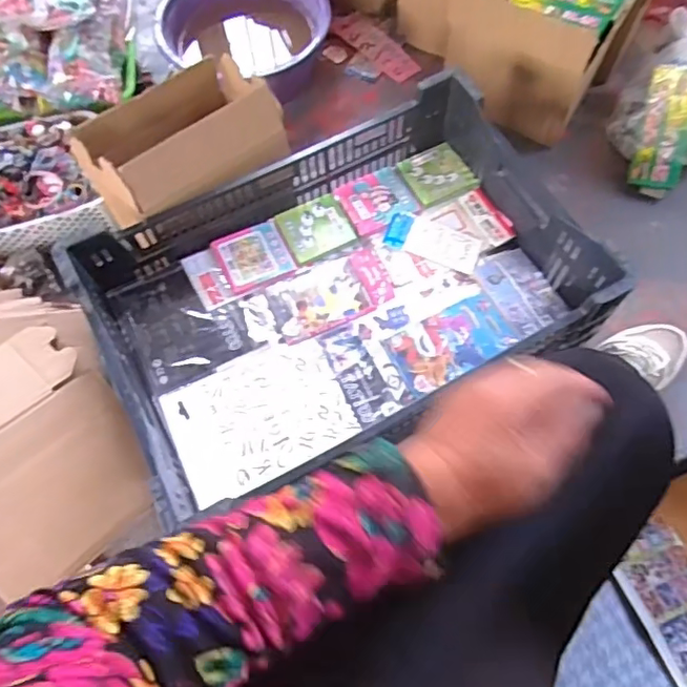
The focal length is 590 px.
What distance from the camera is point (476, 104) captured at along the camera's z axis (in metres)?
0.820

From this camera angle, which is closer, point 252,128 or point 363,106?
point 252,128

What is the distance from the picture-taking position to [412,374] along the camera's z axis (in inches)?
30.71

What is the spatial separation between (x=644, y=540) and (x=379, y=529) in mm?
579

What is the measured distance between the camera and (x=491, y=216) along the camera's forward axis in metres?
0.884

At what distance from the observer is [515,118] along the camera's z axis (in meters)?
1.010

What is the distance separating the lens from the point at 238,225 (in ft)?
2.816

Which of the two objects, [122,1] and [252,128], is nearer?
[252,128]

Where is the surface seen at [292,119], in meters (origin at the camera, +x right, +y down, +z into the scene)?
(-0.092, -0.407, 1.074)

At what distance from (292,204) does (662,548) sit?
0.676 meters

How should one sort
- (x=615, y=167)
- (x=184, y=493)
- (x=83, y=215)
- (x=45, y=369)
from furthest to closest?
(x=615, y=167) > (x=83, y=215) > (x=45, y=369) > (x=184, y=493)

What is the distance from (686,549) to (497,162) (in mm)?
565

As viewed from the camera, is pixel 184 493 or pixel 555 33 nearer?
pixel 184 493

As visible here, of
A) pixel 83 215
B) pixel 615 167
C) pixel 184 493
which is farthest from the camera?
pixel 615 167

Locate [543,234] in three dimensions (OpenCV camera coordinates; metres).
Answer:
(0.274, -0.149, 0.810)

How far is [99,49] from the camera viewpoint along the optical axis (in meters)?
0.935

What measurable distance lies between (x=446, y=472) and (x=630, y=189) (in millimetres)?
857

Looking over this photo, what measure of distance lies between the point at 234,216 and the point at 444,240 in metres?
0.306

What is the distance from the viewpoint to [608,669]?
68.8 cm

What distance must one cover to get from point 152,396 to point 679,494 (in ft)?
2.257

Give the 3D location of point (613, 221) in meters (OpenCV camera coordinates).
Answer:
(0.438, -0.198, 0.958)

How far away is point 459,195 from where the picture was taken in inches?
35.33

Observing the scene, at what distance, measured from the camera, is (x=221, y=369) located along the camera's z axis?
0.791 m
